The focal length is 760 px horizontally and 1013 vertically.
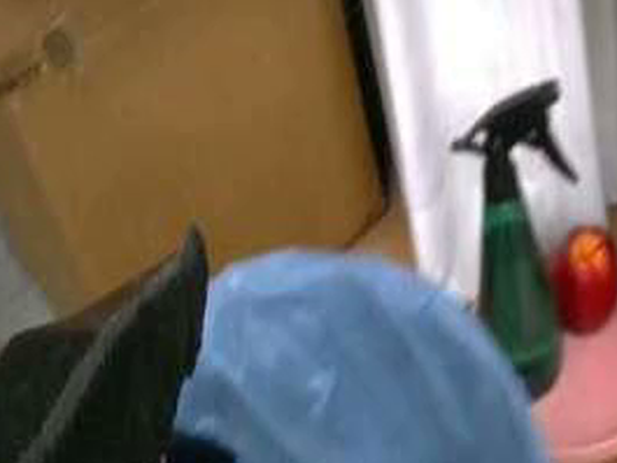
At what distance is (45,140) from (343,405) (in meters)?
0.449

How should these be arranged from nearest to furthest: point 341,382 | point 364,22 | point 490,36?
point 341,382 < point 490,36 < point 364,22

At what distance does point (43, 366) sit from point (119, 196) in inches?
25.42

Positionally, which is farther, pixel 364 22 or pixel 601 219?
pixel 364 22

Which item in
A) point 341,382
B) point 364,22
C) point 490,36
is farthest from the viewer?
point 364,22

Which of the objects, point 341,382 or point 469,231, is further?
point 469,231

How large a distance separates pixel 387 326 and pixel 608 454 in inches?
16.18

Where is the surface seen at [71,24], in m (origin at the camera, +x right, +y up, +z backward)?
(-0.189, 0.126, -0.667)

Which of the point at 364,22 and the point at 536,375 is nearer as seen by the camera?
the point at 536,375

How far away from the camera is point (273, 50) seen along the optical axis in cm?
79.0

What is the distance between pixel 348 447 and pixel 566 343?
452mm

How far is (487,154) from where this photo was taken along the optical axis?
23.92 inches

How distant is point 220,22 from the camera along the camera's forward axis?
746 millimetres

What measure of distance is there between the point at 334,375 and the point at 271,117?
1.715 ft

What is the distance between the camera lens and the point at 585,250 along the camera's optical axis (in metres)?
0.669

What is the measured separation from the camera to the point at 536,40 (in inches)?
25.61

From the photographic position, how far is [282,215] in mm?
848

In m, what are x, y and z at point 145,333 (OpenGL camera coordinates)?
(-0.021, -0.010, -0.106)

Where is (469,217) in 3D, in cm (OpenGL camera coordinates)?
(16.1, 1.0, -74.1)

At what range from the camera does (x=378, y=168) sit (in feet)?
3.076

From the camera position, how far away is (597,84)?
733mm

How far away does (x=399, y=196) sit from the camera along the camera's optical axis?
0.968 metres

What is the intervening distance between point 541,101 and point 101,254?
408 millimetres
